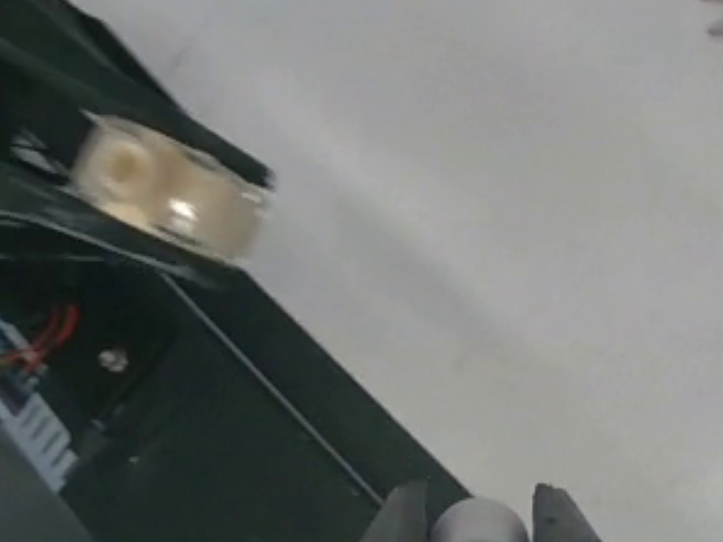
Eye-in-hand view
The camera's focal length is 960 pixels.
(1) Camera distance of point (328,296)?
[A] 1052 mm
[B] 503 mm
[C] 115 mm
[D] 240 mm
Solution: [B]
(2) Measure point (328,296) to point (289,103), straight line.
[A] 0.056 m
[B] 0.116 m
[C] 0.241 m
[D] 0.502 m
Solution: [B]
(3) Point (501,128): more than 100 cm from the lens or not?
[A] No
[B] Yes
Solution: [A]
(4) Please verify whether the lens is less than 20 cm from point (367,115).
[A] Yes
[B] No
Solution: [B]
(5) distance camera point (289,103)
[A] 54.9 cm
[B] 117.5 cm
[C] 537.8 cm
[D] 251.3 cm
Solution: [A]
